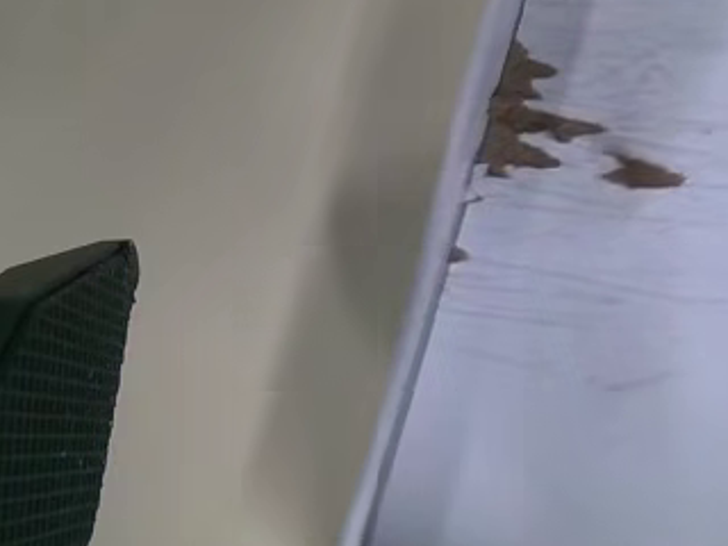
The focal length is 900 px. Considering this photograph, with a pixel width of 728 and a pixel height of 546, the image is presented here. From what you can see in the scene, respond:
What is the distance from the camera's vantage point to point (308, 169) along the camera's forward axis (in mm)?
155

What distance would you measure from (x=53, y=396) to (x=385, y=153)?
8.7 cm

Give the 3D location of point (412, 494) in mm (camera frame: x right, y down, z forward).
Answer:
(8, 38, 158)

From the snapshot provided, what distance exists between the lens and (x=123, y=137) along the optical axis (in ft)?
0.51

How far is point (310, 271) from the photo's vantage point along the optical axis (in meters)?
0.16

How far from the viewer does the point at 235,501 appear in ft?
0.53

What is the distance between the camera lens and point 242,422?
160mm

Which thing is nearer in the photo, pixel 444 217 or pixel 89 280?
pixel 89 280

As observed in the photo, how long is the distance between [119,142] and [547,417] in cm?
8.8

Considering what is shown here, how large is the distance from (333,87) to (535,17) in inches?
1.44

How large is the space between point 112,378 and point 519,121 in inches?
3.34

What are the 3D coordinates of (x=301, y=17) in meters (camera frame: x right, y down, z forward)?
(-0.011, -0.044, 0.152)

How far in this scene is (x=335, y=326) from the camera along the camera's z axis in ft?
0.52

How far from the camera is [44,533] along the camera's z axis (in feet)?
0.25

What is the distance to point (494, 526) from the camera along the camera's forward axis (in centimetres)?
15.9

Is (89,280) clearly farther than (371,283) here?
No

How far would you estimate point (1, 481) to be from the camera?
0.225 feet

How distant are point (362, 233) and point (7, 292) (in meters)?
0.08

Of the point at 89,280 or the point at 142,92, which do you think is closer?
the point at 89,280

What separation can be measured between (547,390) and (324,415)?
0.04 metres

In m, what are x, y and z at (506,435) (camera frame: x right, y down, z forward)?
(0.025, 0.028, 0.157)
